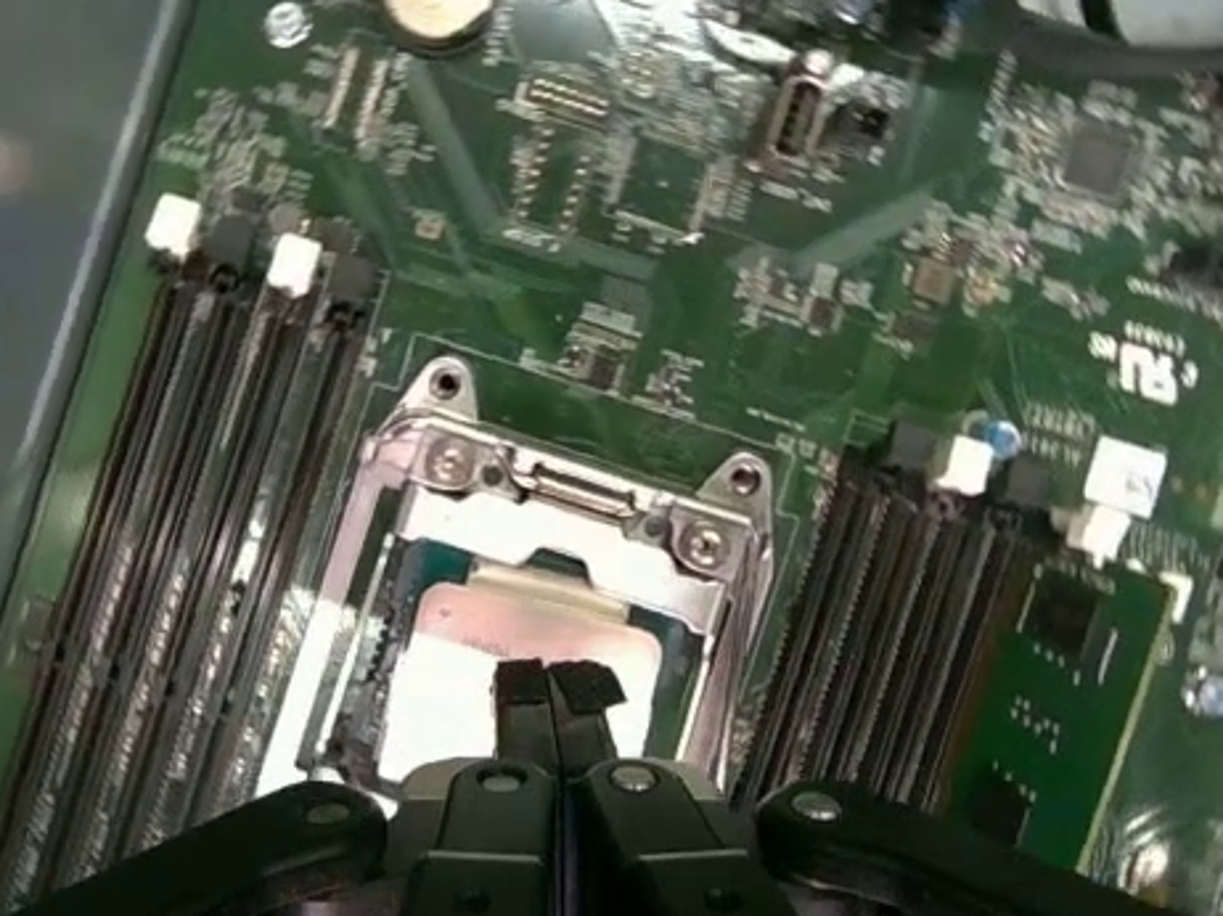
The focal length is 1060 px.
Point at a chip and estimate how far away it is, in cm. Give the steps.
Pixel: (1102, 149)
Edge pixels: (1087, 193), (1110, 125)
Apparent span = √((1110 − 1087)² + (193 − 125)²) = 72 px
Actual span ≈ 1.3 cm
Distance = focal length × actual span / apparent span = 1060 × 1.3 / 72 = 19.1 cm
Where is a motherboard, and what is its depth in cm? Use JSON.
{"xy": [612, 287], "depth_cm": 18.7}
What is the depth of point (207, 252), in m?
0.174
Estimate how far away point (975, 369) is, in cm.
18.8
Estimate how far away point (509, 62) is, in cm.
18.7
